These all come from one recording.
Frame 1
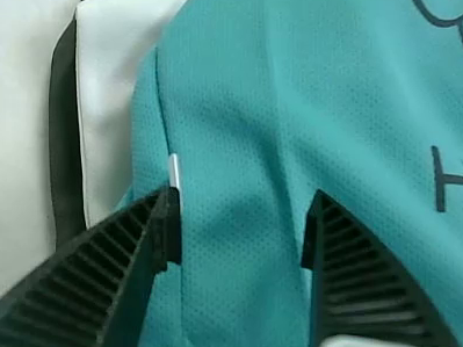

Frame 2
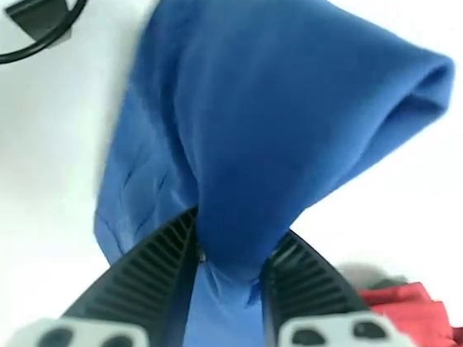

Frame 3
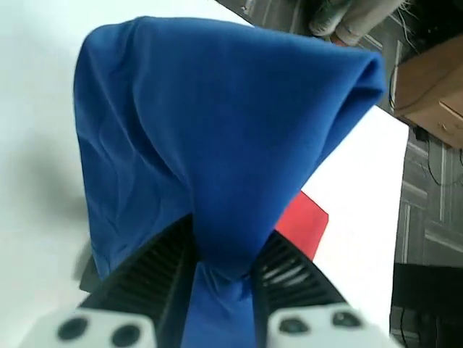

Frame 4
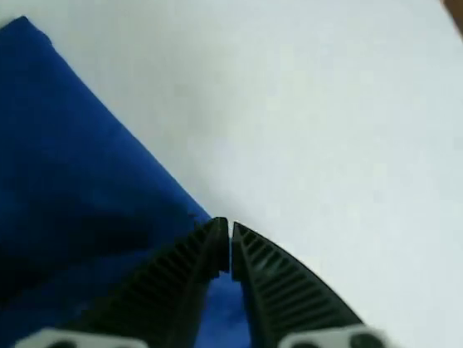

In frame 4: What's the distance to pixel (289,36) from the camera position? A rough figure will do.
The depth of pixel (289,36) is 19 centimetres.
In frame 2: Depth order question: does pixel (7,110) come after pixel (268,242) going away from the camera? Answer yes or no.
Yes
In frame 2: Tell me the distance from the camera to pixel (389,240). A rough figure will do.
From the lens, pixel (389,240) is about 30 centimetres away.
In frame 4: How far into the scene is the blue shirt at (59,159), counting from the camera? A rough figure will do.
The distance from the camera to the blue shirt at (59,159) comes out to 15 centimetres.
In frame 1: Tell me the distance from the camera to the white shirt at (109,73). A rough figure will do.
The estimated depth of the white shirt at (109,73) from the camera is 18 centimetres.
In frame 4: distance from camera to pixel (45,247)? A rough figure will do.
In camera coordinates, pixel (45,247) has a depth of 15 centimetres.
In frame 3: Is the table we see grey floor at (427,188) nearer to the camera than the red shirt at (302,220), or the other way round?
Weighing the red shirt at (302,220) against the table we see grey floor at (427,188) for camera distance, the nearer is the red shirt.
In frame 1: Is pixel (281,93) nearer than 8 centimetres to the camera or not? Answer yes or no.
No
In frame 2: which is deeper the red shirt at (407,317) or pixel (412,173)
Of the red shirt at (407,317) and pixel (412,173), the one farther from the camera is pixel (412,173).
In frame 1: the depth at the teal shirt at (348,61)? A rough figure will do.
The camera is separated from the teal shirt at (348,61) by 15 centimetres.
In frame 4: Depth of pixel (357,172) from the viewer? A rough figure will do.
The camera sees pixel (357,172) at a depth of 20 centimetres.
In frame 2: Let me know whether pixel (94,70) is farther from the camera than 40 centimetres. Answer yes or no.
No
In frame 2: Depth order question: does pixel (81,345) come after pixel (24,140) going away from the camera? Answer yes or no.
No
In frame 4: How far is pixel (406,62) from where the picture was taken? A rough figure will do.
Along the camera's viewing axis, pixel (406,62) is 22 centimetres out.
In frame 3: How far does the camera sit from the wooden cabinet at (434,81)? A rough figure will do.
The distance from the camera to the wooden cabinet at (434,81) comes out to 148 centimetres.
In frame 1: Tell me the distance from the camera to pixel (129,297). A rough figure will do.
Relative to the camera, pixel (129,297) sits at a depth of 10 centimetres.
